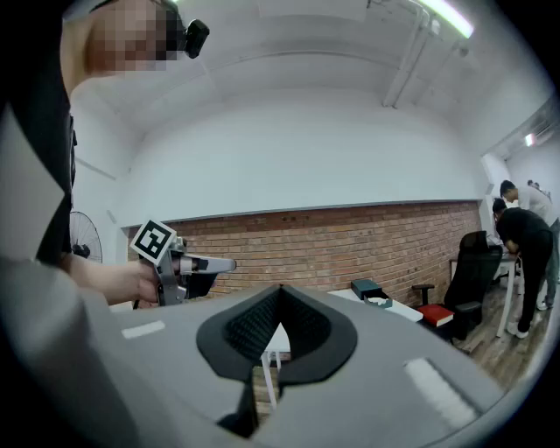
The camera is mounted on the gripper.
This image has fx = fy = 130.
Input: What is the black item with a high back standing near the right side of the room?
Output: It is an office chair.
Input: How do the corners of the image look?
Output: Dark, with a fisheye look.
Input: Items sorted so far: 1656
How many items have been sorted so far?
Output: 1656 items.
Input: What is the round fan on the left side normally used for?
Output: It is used to blow air around and keep people cool.
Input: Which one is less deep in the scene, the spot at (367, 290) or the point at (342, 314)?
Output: the point at (342, 314)
